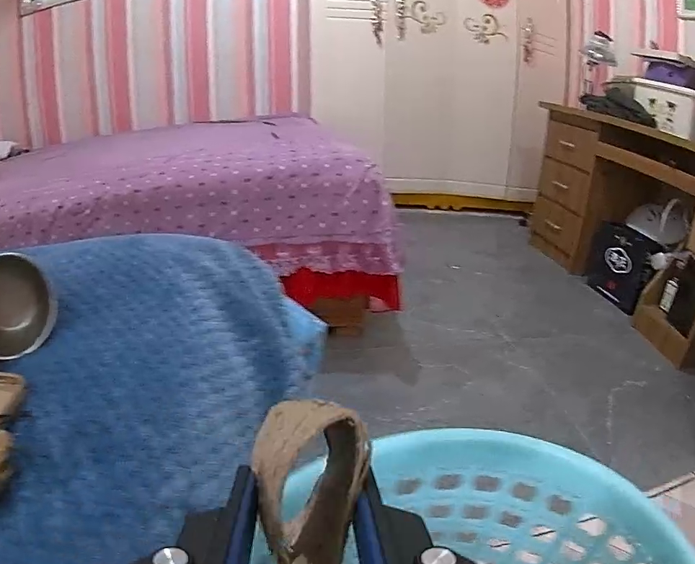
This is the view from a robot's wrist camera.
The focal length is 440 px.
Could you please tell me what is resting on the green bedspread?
The bedspread is actually purple with a pattern of small spots, rather than green.
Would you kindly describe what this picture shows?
A gripper holds a curved brown object near a plastic basket and a blue cloth, in a bedroom with a bed, pale cabinets and a wooden desk.
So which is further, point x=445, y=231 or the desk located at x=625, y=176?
Point x=445, y=231.
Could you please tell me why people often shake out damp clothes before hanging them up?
Shaking them out helps remove creases and lets them dry more evenly.
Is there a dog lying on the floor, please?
No, there isn't a dog.
